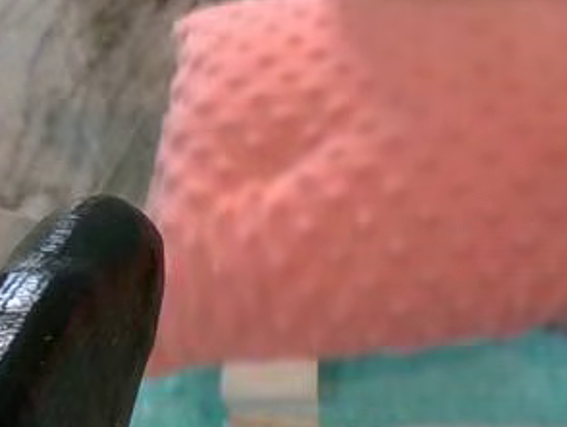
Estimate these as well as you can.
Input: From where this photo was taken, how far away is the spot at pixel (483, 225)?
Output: 348 millimeters
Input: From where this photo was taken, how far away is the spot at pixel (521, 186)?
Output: 350 millimeters
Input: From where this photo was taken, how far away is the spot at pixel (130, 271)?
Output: 92 millimeters
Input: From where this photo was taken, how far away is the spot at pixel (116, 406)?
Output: 90 millimeters
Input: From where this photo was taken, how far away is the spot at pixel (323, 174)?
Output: 372 millimeters
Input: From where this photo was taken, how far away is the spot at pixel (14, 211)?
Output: 930 millimeters
